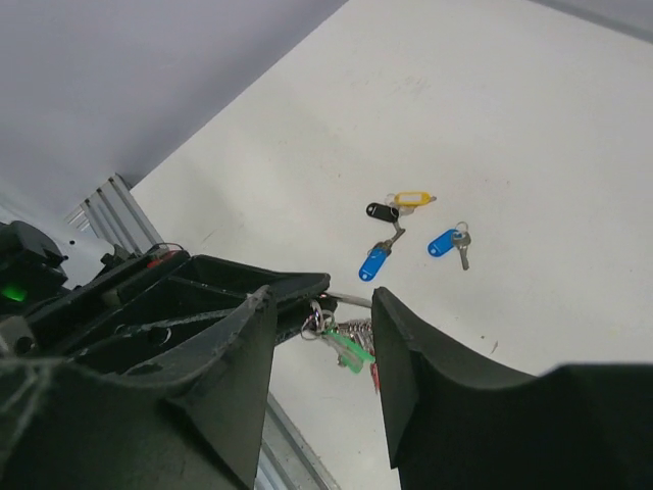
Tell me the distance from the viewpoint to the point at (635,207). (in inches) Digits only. 18.4
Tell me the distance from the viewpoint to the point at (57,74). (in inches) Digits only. 23.3
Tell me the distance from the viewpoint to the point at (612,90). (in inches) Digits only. 21.1
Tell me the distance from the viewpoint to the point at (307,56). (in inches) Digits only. 29.0
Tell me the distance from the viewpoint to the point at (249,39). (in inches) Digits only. 29.6
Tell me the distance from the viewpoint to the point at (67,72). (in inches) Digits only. 23.6
